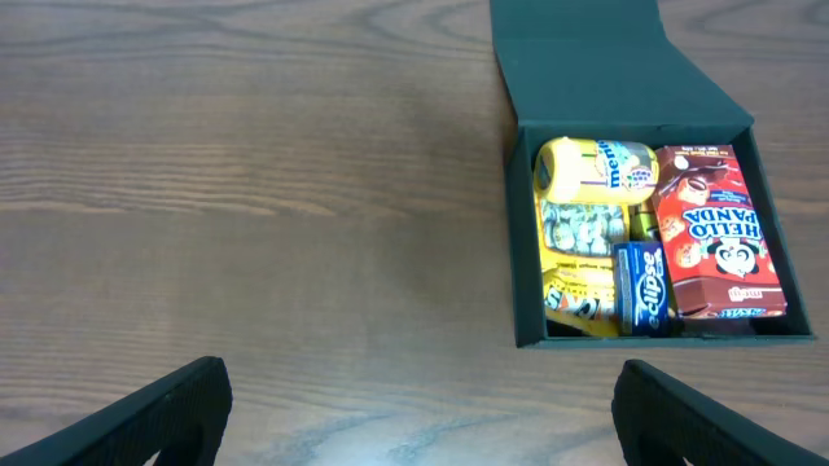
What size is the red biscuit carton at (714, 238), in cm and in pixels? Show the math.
Actual size ≈ 14.3 cm
Edges: (692, 147), (734, 317)
Size in the image = √((734 - 692)² + (317 - 147)²) = 175 px
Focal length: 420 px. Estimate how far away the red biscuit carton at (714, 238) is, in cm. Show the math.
Distance = focal length × actual size / size in the image = 420 × 14.3 / 175 = 34.3 cm
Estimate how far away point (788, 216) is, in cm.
41.0
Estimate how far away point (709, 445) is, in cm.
6.5
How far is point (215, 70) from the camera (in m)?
0.479
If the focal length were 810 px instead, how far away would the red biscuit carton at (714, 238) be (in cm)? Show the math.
Distance = focal length × actual size / size in the image = 810 × 14.3 / 175 = 66.2 cm
